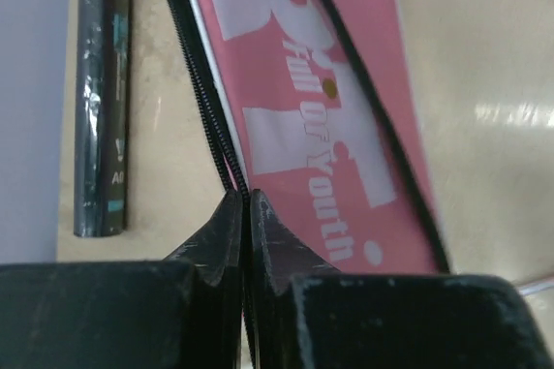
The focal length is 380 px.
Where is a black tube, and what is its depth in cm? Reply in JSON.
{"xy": [101, 133], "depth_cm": 50.9}
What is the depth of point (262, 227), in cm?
10.2
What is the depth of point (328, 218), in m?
0.182
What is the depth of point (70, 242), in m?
0.634
